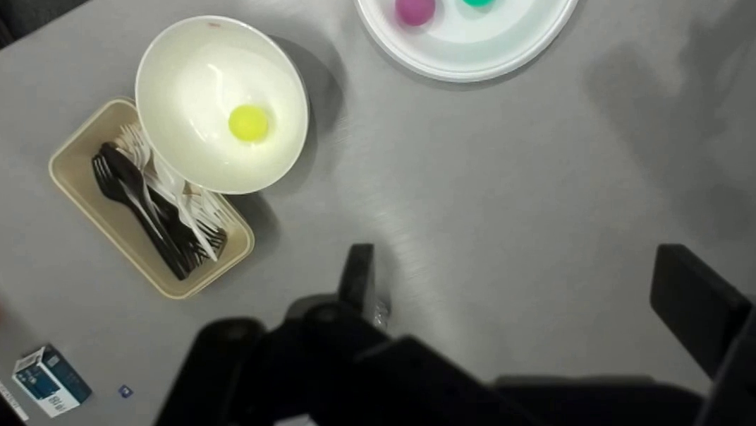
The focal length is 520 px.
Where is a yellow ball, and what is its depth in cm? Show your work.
Pixel: (248, 123)
Opposite edges: (228, 121), (269, 125)
Size in pixels = sqrt((269 - 228)^2 + (125 - 121)^2) = 41 px
Actual size ≈ 4.2 cm
Depth = focal length * actual size / size in pixels = 520 * 4.2 / 41 = 53.3 cm
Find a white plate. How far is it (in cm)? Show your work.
Pixel: (500, 49)
Opposite edges: (358, 11), (572, 11)
Size in pixels = 572 - 358 = 214 px
Actual size ≈ 20.6 cm
Depth = focal length * actual size / size in pixels = 520 * 20.6 / 214 = 50.1 cm
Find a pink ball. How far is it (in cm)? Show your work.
Pixel: (415, 5)
Opposite edges: (394, 5), (436, 5)
Size in pixels = 436 - 394 = 42 px
Actual size ≈ 4.0 cm
Depth = focal length * actual size / size in pixels = 520 * 4.0 / 42 = 49.5 cm
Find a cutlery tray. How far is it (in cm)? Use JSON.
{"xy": [124, 225], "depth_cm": 62.5}
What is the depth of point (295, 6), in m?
0.541
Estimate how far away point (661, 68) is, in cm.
51.7
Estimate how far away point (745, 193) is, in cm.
55.2
